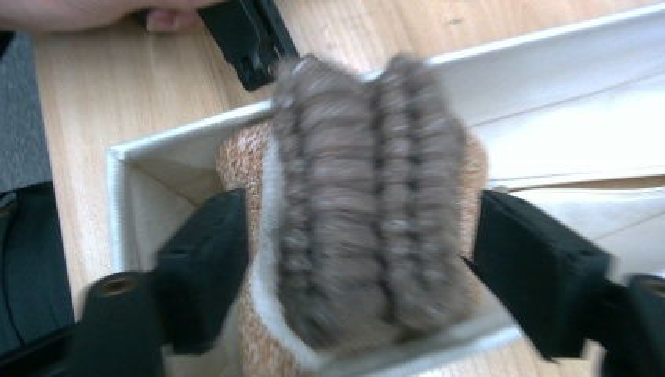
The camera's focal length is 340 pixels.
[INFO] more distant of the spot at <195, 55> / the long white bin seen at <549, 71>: The spot at <195, 55>
